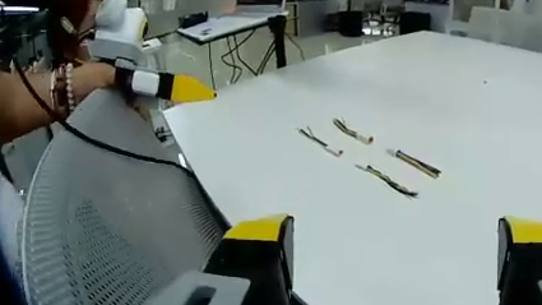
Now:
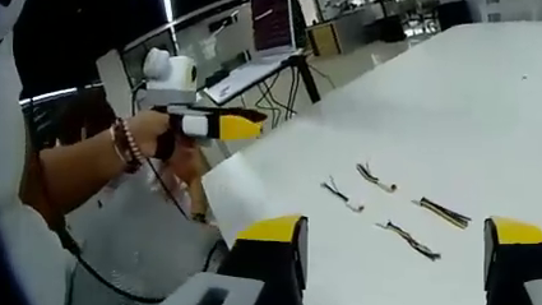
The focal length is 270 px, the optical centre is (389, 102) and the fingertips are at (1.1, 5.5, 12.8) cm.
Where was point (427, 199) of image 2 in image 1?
[403, 153]
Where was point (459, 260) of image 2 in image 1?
[434, 201]
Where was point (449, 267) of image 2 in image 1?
[426, 205]
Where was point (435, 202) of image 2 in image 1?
[410, 156]
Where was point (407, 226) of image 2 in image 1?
[385, 170]
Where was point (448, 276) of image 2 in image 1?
[425, 212]
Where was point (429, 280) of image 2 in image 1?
[406, 214]
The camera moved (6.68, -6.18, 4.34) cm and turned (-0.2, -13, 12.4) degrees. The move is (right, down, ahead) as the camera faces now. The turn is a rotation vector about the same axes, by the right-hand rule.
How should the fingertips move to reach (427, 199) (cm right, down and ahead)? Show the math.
Same point in image 1: (403, 153)
Lens distortion: too large to triangulate
Depth by eye ~ 30.5 cm
Right of the camera ~ 4.5 cm
Down from the camera ~ 11.6 cm
Offset = (right, down, depth) - fingertips = (4.5, 11.6, 30.5) - (1.1, 5.5, 12.8) = (3.4, 6.1, 17.7) cm
Would closing now pinch that exact spot? no
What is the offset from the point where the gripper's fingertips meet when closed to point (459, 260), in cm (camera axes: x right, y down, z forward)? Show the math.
Same point in image 1: (434, 201)
Lens distortion: too large to triangulate
Depth by eye ~ 21.8 cm
Right of the camera ~ 6.6 cm
Down from the camera ~ 15.0 cm
Offset = (right, down, depth) - fingertips = (6.6, 15.0, 21.8) - (1.1, 5.5, 12.8) = (5.5, 9.5, 9.0) cm
Would closing now pinch that exact spot? no
